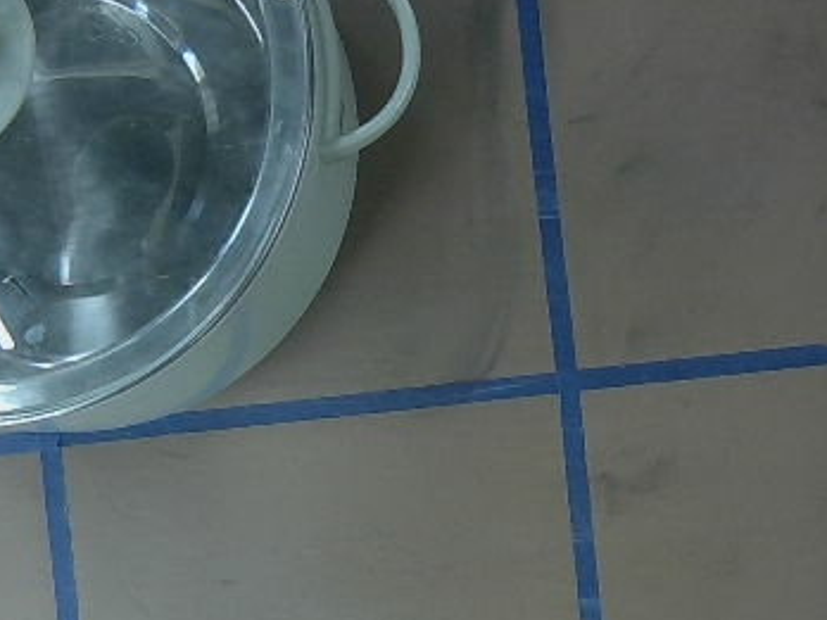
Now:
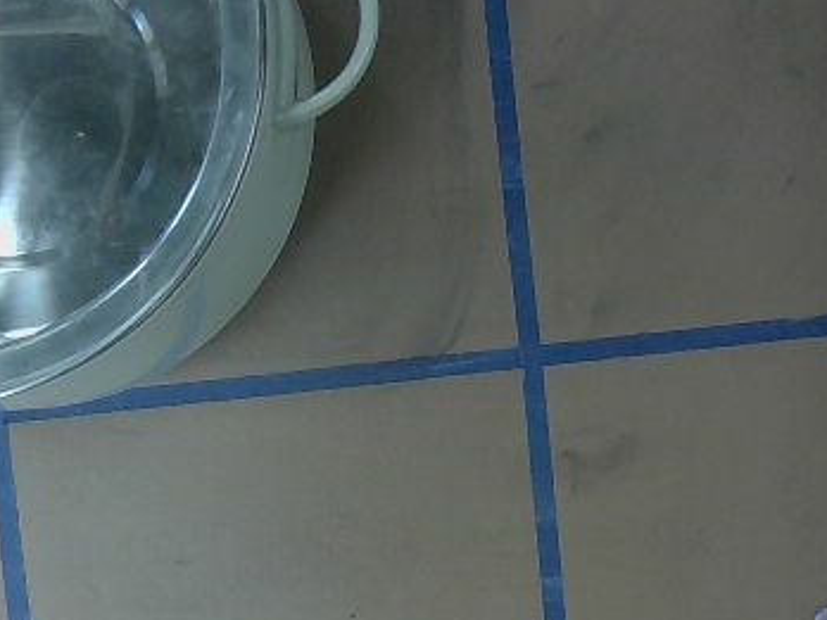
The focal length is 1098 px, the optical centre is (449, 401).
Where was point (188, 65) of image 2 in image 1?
[240, 100]
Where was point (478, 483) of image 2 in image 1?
[516, 505]
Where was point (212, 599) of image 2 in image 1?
[257, 619]
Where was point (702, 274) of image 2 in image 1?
[735, 300]
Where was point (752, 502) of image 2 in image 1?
[787, 525]
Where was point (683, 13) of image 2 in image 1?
[714, 48]
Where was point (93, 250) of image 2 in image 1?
[147, 277]
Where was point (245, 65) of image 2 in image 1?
[294, 99]
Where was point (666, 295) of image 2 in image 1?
[700, 321]
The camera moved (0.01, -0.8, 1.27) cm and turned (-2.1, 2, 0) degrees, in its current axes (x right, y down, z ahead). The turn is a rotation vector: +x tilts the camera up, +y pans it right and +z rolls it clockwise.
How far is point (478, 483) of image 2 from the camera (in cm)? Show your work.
Same point in image 1: (516, 505)
Lens distortion: small
With the camera's turn undone = (516, 505) rotated by (2.1, -2, 0) degrees = (477, 464)
Shift in y = 464 − 483 = -19 px
Pixels from centre = 464 − 401 = 63 px
Depth = (focal length × move down − pixels from centre × move ahead) / shift = (1098 × (-0.8) − 63 × 1.27) / (-19) = (-878.4 − 80.01) / (-19) = -958.41 / (-19) = 50.4 cm
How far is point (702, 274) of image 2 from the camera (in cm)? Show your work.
Same point in image 1: (735, 300)
Lens distortion: small
With the camera's turn undone = (735, 300) rotated by (2.1, -2, 0) degrees = (695, 260)
Shift in y = 260 − 274 = -14 px
Pixels from centre = 260 − 401 = -141 px
Depth = (focal length × move down − pixels from centre × move ahead) / shift = (1098 × (-0.8) − (-141) × 1.27) / (-14) = (-878.4 − (-179.07)) / (-14) = -699.33 / (-14) = 50.0 cm
